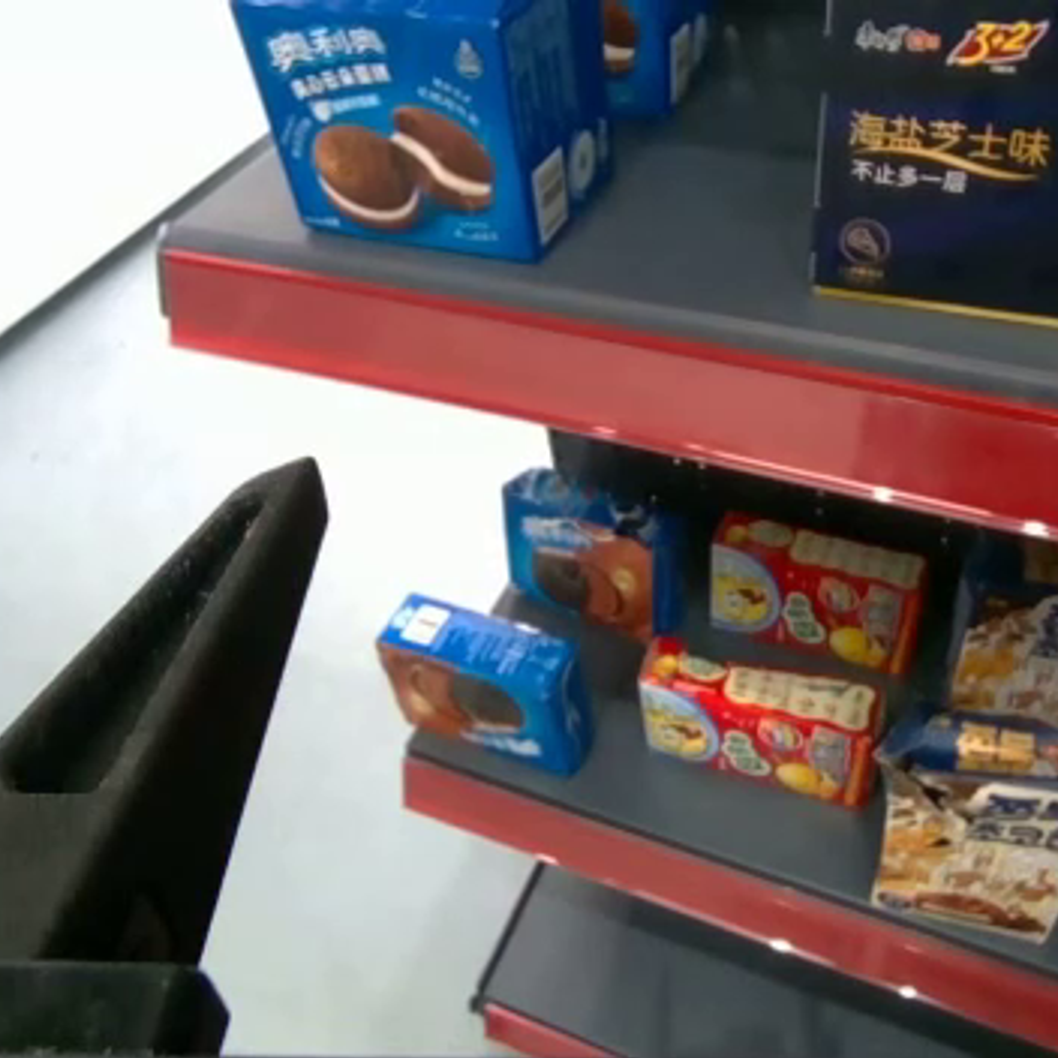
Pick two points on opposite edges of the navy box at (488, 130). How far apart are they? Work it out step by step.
Physical size ~ 12.2 cm
Endpoints: (275, 130), (605, 130)
Apparent size = 605 - 275 = 330 px
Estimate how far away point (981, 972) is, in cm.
58.0
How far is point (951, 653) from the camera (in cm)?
61.3
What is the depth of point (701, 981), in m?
0.93
